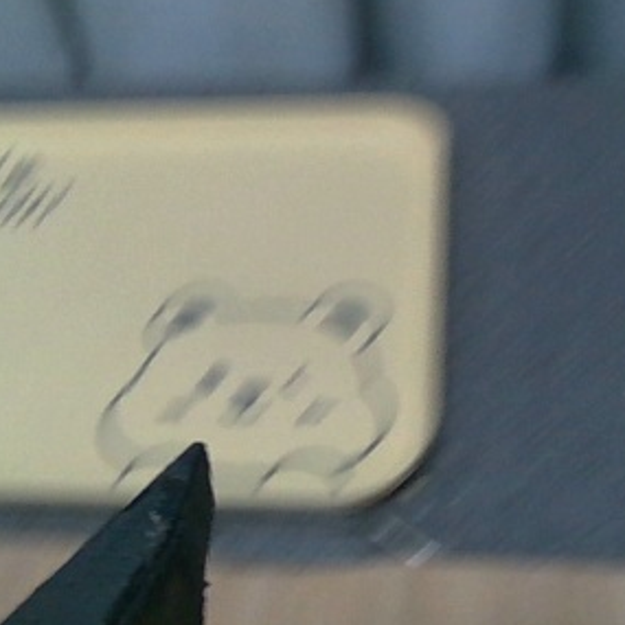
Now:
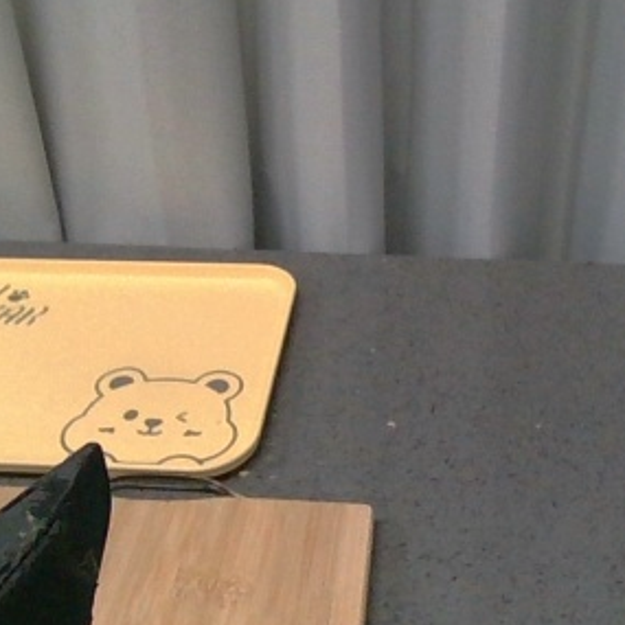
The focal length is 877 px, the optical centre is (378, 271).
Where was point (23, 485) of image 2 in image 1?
[47, 528]
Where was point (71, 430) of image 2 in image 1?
[114, 417]
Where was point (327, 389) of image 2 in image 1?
[523, 320]
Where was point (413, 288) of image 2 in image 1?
[616, 130]
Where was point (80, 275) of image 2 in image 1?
[109, 135]
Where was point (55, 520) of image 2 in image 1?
on the gripper
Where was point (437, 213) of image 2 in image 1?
out of view
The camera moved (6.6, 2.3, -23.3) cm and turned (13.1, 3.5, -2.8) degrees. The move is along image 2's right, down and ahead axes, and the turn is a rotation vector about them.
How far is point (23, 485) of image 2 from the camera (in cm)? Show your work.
Match in image 1: (47, 528)
Lens distortion: small
With the camera's turn undone = (47, 528) rotated by (-13.1, -3.5, 2.8) degrees = (-73, 756)
Shift in y = 756 - 485 = 271 px
Pixels from centre = 756 - 271 = 485 px
Depth = (focal length × move down - pixels from centre × move ahead) / shift = (877 × 2.3 - 485 × (-23.3)) / 271 = (2017.1 - (-11300.5)) / 271 = 13317.6 / 271 = 49.1 cm
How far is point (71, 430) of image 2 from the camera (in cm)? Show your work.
Match in image 1: (114, 417)
Lens distortion: small
With the camera's turn undone = (114, 417) rotated by (-13.1, -3.5, 2.8) degrees = (21, 625)
Shift in y = 625 - 430 = 195 px
Pixels from centre = 625 - 271 = 354 px
Depth = (focal length × move down - pixels from centre × move ahead) / shift = (877 × 2.3 - 354 × (-23.3)) / 195 = (2017.1 - (-8248.2)) / 195 = 10265.3 / 195 = 52.6 cm
